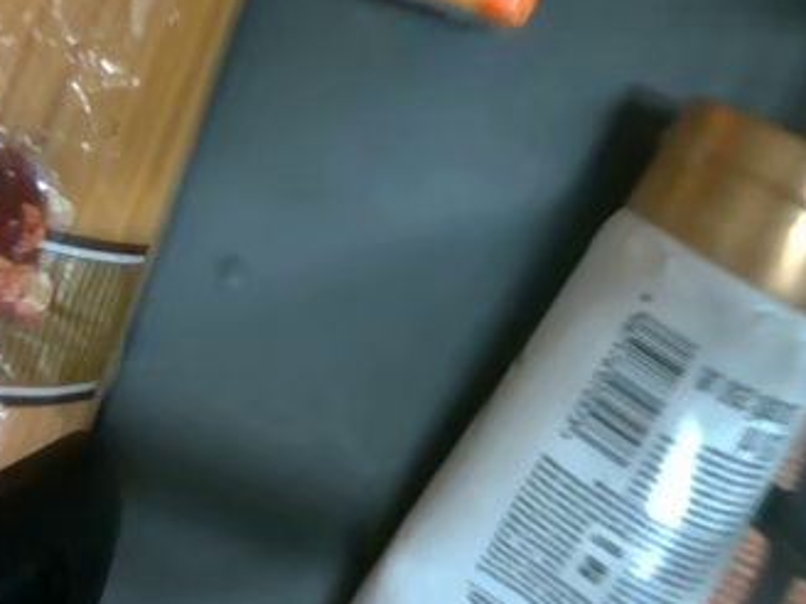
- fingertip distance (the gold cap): 0.07 m
